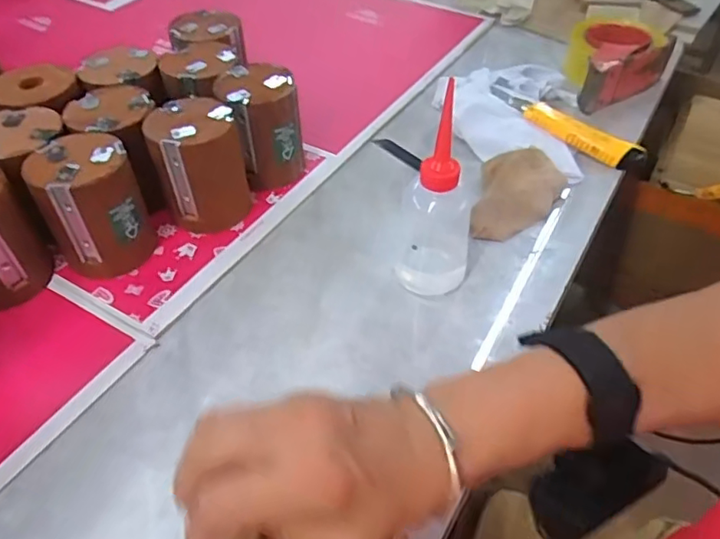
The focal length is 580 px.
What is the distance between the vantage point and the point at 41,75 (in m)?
0.548

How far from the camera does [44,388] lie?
45.2cm

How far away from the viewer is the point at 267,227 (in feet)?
1.802

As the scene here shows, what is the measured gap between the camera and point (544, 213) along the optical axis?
558 mm

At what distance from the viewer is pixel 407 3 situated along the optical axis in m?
0.918

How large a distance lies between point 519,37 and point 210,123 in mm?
543

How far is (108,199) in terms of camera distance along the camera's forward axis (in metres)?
0.460

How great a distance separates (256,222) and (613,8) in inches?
24.85

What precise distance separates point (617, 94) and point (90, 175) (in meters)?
0.596

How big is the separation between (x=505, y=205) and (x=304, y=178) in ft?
0.679

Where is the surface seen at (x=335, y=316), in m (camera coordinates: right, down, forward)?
(-0.020, 0.039, 0.481)

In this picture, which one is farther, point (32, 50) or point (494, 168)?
point (32, 50)

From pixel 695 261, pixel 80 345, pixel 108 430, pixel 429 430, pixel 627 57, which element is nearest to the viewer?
pixel 429 430

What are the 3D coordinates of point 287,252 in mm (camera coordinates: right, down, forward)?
(-66, -16, 530)

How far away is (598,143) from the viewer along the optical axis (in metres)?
0.623

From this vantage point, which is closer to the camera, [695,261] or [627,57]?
[627,57]

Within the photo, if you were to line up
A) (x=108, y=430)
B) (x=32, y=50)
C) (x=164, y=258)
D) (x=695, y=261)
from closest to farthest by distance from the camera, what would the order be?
(x=108, y=430) → (x=164, y=258) → (x=32, y=50) → (x=695, y=261)

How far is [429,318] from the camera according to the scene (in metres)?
0.478

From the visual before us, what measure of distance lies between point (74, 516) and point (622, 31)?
0.785 m

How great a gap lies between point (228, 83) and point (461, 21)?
19.61 inches

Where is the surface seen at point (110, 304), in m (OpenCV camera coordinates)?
(-0.211, 0.029, 0.486)

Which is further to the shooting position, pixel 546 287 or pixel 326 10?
pixel 326 10

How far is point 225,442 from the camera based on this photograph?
230 millimetres
